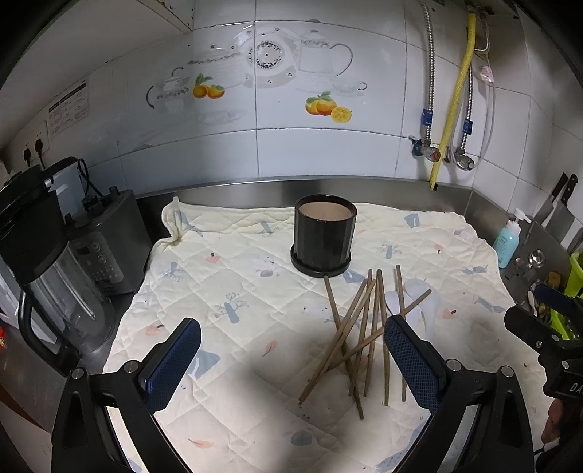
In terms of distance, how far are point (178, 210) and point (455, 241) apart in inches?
26.10

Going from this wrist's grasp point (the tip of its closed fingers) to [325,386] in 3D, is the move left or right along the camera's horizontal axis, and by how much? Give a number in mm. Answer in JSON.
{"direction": "right", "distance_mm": 40}

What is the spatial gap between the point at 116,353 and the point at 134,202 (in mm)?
289

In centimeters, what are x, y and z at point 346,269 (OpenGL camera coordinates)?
(9.7, -3.0, -39.6)

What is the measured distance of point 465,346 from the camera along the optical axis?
249mm

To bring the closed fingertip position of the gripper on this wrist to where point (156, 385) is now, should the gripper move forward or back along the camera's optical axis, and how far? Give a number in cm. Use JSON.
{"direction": "back", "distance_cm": 7.0}

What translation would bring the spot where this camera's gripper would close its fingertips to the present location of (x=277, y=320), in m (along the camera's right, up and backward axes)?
(-0.022, -0.063, -0.182)

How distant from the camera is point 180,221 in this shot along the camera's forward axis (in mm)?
448

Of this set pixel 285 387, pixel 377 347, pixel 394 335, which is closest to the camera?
pixel 394 335

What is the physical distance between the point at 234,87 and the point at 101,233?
0.355 metres

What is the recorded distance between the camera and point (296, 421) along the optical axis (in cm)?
19.9

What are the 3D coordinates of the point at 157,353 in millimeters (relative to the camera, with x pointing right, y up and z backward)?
(-55, -41, -72)

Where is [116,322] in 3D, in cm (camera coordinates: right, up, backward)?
(-30.6, -12.2, -28.8)

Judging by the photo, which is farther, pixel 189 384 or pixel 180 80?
pixel 180 80

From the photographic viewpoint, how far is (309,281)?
376 mm

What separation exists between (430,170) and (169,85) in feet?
2.149

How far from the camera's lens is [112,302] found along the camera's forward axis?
323 millimetres

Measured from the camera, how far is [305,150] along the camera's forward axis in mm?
441

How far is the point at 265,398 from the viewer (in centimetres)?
22.2

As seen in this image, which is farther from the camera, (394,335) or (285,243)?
(285,243)

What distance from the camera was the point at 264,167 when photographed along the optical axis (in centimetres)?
45.4

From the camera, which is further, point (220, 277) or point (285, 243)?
point (285, 243)

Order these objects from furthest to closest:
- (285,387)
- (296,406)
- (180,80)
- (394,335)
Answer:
(180,80)
(285,387)
(296,406)
(394,335)

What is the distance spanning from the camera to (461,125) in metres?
0.385

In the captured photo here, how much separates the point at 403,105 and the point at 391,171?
0.558 feet

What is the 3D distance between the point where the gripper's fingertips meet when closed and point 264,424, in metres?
0.172

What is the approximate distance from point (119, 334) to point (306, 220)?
358mm
